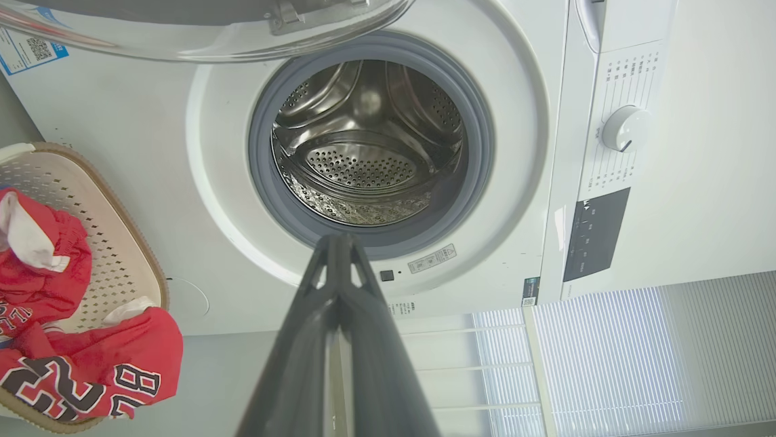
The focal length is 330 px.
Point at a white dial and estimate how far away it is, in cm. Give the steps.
Location: (622, 127)
Endpoints: (620, 151), (631, 105)
Apparent size = √((631 − 620)² + (151 − 105)²) = 47 px
Physical size ≈ 5.7 cm
Depth = focal length × physical size / apparent size = 330 × 5.7 / 47 = 40.0 cm
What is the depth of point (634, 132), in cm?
41.0
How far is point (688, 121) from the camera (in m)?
0.419
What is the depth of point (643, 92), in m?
0.398
